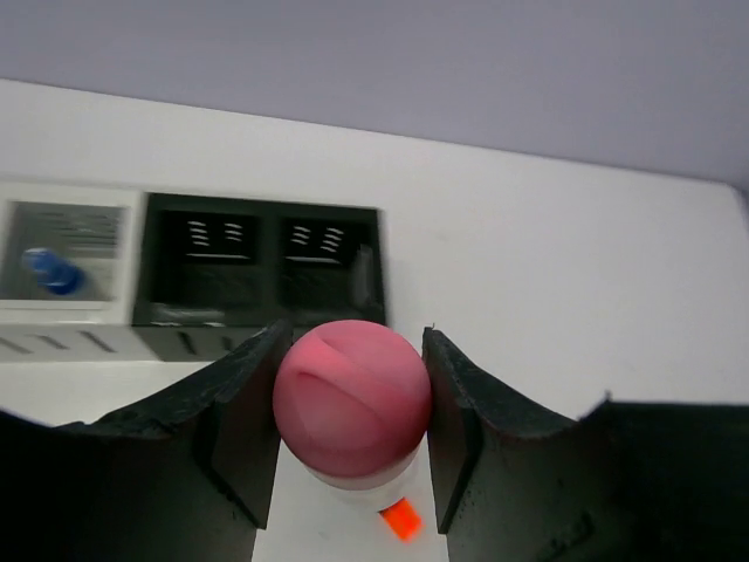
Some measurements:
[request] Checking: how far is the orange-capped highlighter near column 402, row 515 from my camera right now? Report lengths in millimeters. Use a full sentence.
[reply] The range from the camera to the orange-capped highlighter near column 402, row 515 is 422 mm.
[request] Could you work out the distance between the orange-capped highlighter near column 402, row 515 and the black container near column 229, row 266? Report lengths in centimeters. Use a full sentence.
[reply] The real-world distance between the orange-capped highlighter near column 402, row 515 and the black container near column 229, row 266 is approximately 28.8 cm.
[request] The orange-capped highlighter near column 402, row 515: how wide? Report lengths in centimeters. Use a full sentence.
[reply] Measured across, the orange-capped highlighter near column 402, row 515 comes to 2.6 cm.
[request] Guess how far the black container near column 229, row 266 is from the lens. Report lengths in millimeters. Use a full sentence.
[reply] From the viewpoint of this photo, the black container near column 229, row 266 is 453 mm away.
